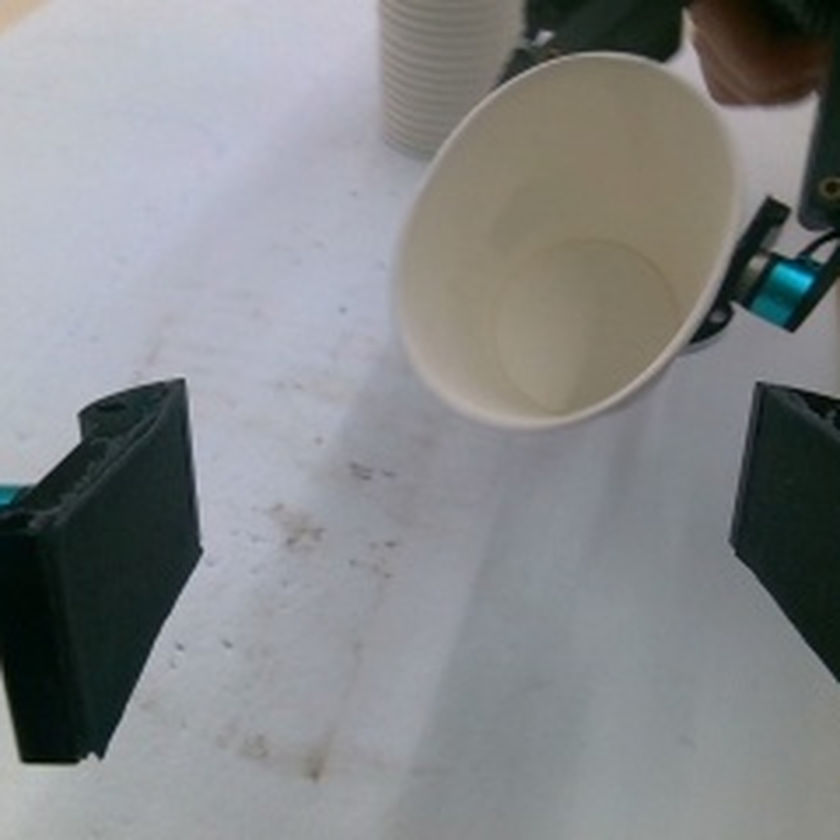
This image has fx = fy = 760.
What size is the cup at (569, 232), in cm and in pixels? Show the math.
Real size ≈ 9.4 cm
Edges: (477, 419), (653, 65)
Apparent size = √((653 - 477)² + (419 - 65)²) = 395 px
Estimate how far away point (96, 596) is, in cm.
7.6
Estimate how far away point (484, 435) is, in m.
0.28
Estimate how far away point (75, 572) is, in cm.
7.2
